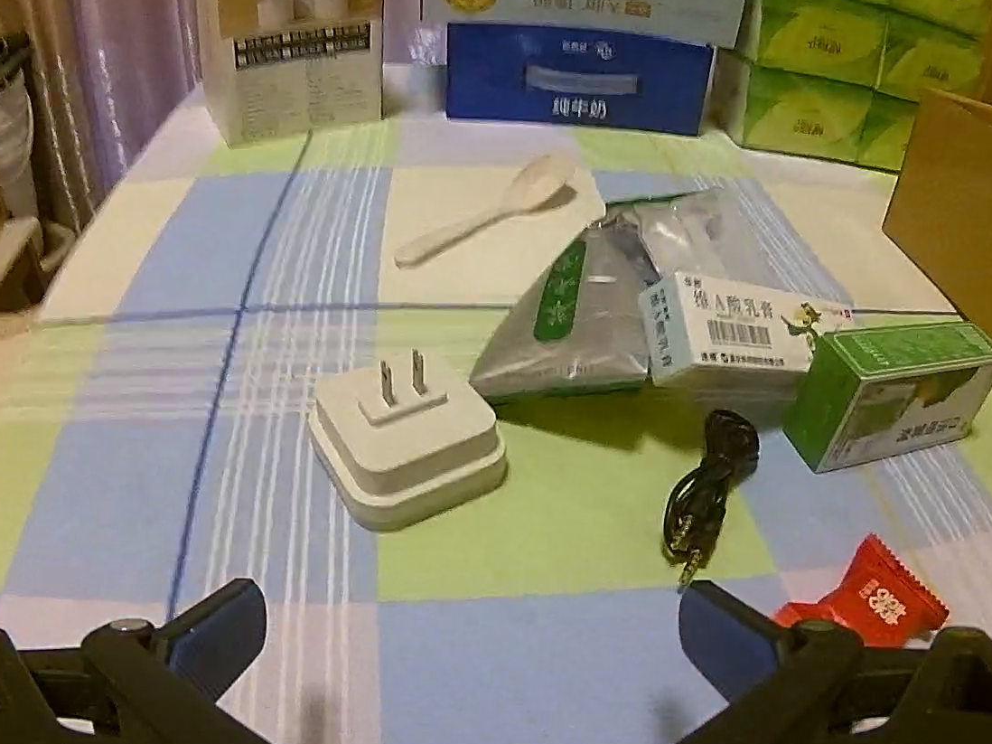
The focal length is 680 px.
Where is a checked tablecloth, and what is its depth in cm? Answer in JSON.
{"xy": [119, 479], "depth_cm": 24.6}
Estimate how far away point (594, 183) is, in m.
0.448
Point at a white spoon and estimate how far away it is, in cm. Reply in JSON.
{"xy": [538, 183], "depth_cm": 41.8}
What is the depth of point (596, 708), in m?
0.191
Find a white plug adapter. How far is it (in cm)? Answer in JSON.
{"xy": [407, 437], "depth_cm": 23.4}
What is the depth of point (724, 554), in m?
0.236
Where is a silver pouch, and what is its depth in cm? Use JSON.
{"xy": [569, 317], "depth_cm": 28.1}
